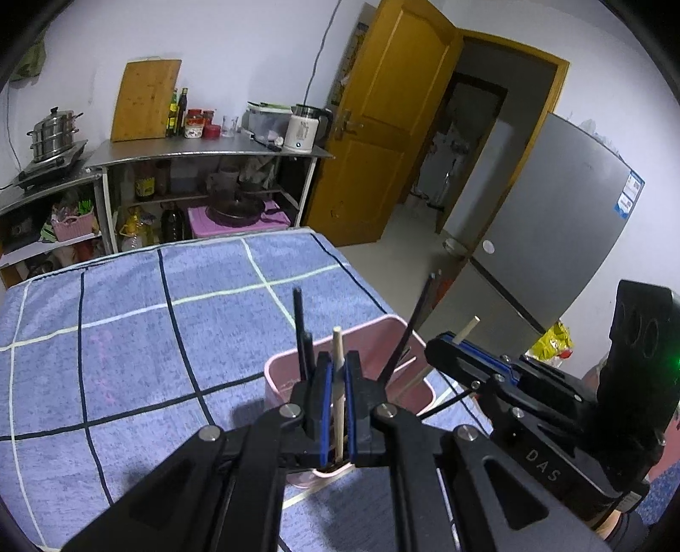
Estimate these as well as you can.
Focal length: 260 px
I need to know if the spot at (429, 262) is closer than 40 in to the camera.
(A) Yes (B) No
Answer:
B
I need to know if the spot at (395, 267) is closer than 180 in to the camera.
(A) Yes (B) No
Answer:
A
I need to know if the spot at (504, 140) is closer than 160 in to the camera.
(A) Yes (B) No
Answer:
A
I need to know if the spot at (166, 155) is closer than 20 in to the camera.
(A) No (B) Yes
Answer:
A
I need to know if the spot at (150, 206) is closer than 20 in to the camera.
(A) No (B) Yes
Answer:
A
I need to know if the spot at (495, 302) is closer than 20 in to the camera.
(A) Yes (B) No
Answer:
B
